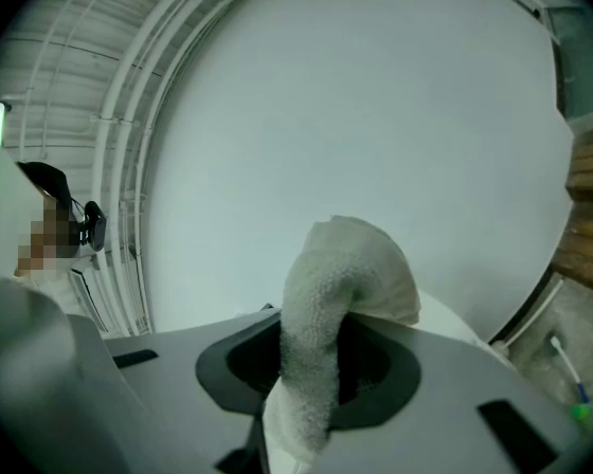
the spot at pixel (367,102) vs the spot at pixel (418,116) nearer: spot at pixel (418,116)
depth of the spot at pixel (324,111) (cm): 38.1
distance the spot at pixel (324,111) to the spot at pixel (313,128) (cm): 6.2
